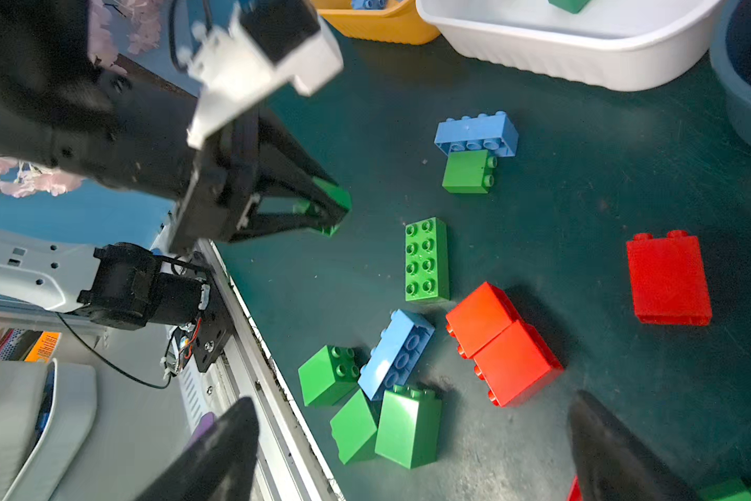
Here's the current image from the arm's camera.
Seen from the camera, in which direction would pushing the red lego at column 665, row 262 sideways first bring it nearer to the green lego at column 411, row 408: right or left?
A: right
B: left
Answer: B
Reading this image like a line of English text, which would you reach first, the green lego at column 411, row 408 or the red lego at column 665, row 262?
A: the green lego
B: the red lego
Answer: A
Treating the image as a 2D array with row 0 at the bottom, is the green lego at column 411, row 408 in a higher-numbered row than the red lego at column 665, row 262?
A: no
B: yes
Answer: A
